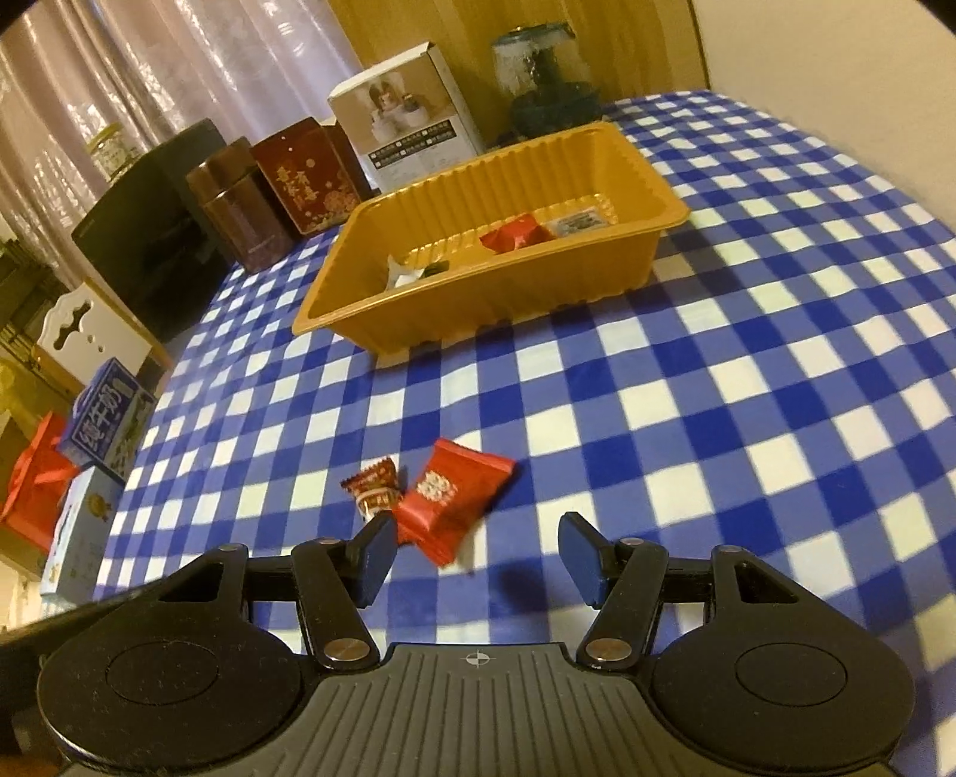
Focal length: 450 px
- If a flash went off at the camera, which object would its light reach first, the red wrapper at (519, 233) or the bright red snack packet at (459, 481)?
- The bright red snack packet.
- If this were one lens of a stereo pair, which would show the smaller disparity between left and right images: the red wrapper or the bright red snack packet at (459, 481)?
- The red wrapper.
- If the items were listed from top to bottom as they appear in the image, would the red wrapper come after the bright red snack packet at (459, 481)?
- No.
